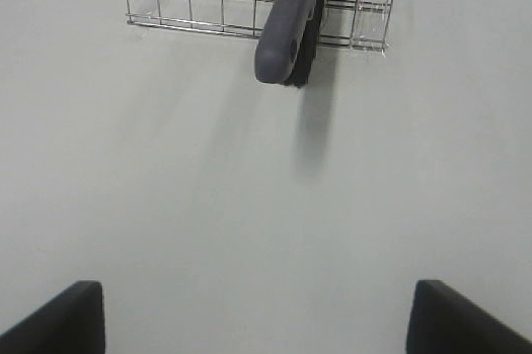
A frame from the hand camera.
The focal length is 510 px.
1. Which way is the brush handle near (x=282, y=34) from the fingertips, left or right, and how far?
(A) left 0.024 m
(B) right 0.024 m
B
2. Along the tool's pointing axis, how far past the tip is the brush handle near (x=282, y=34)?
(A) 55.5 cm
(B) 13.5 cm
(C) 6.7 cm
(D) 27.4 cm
D
